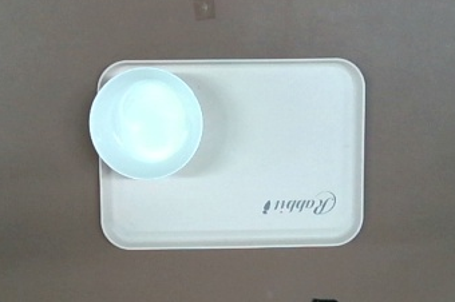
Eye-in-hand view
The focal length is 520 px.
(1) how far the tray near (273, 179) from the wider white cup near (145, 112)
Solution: My estimate is 0.169 meters.
